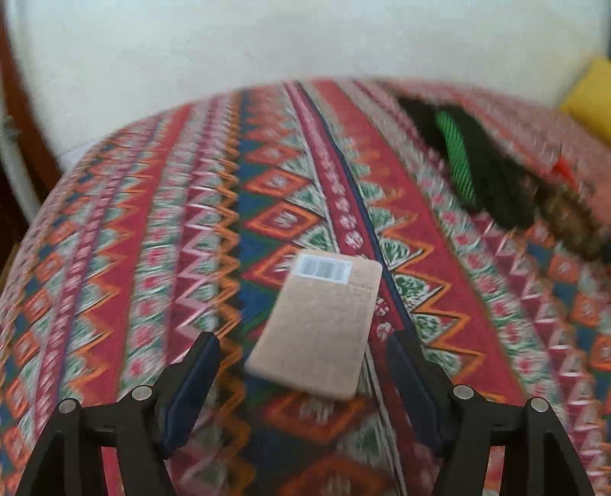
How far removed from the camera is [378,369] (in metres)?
0.112

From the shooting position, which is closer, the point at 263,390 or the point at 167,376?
the point at 167,376

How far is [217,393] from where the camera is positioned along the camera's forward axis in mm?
107

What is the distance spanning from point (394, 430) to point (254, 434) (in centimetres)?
7.1

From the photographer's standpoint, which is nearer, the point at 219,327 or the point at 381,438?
the point at 381,438

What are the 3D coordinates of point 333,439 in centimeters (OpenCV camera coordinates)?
(1.5, 9.2, 9.2)

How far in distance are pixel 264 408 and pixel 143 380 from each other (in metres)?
0.081

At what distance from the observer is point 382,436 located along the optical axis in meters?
0.091

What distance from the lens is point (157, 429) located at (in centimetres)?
4.9

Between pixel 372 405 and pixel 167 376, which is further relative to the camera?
pixel 372 405

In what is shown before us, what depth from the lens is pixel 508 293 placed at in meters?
0.131

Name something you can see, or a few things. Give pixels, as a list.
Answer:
- patterned cloth (152,228)
- tan flat card box (316,327)

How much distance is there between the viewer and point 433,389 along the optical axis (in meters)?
0.064

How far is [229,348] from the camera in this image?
12.3 centimetres

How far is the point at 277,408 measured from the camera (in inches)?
4.00

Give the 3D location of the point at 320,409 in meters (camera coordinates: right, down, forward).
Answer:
(0.009, 0.077, 0.101)

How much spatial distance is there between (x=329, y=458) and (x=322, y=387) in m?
0.040
